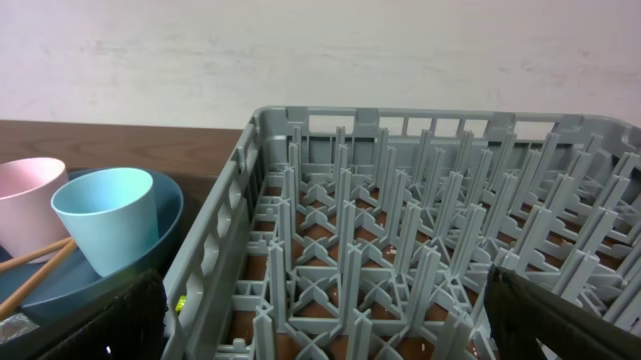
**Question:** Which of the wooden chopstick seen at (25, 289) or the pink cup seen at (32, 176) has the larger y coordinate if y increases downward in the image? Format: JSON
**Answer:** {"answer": "the wooden chopstick"}

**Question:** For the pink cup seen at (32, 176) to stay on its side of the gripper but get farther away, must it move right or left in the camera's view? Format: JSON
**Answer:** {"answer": "left"}

